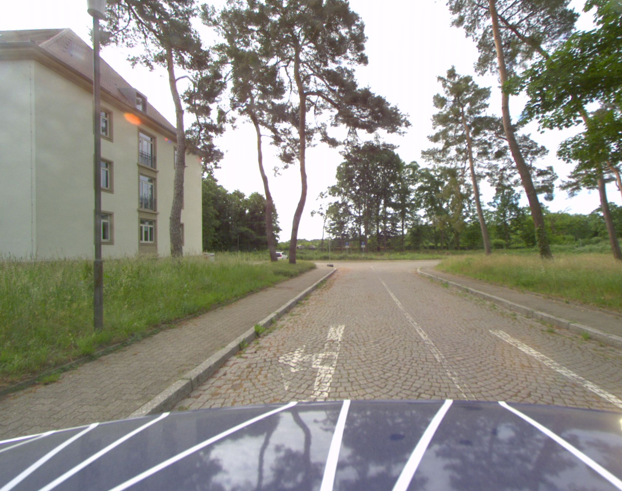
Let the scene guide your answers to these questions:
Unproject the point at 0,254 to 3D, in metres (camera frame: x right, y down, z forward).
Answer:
(-16.02, 0.50, 18.04)

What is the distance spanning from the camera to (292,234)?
22.3m

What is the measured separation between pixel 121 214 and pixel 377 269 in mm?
19788

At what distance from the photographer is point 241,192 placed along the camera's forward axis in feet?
264

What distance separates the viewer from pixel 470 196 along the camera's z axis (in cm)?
3385

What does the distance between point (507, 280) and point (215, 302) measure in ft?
35.5

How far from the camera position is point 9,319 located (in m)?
4.68

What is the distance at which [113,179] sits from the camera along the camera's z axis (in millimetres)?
22734

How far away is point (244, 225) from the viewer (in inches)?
3033

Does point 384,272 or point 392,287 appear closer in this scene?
point 392,287

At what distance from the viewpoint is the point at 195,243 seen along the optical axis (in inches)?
1291

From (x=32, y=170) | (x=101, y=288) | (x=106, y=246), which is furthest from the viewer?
(x=106, y=246)

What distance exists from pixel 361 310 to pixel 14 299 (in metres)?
6.78

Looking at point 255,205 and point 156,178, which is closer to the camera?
point 156,178

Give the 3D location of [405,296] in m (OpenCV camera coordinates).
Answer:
(3.53, 1.87, 10.69)

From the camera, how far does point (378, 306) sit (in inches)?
348

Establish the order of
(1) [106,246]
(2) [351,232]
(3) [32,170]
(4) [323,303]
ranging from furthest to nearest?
(2) [351,232]
(1) [106,246]
(3) [32,170]
(4) [323,303]

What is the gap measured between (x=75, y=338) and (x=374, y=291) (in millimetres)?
9309

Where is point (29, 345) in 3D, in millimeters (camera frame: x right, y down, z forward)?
(-3641, 1320, 4454)

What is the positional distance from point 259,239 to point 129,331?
72863mm

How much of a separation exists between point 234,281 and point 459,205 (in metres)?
30.3

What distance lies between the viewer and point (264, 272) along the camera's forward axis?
1364 cm

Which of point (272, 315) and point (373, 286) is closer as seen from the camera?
point (272, 315)
